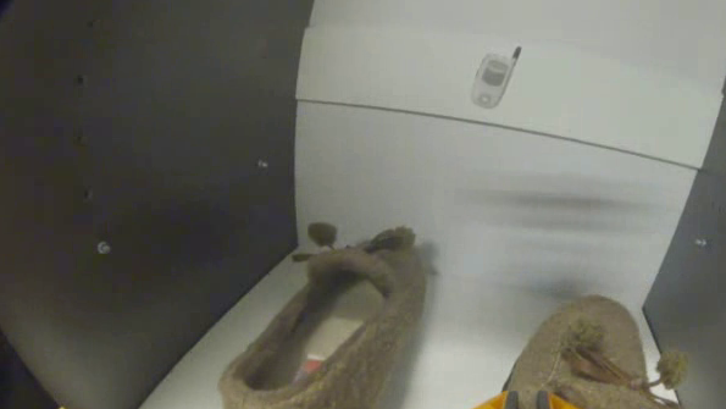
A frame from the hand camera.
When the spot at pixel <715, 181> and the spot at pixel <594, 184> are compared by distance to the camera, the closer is the spot at pixel <715, 181>.
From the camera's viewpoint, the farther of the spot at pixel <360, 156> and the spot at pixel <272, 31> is the spot at pixel <360, 156>.
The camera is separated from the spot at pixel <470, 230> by 32.6 cm.
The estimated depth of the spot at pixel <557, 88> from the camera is 25.8 cm.
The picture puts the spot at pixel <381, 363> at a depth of 18.7 cm.
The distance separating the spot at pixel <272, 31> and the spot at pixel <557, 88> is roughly 22.4 cm.
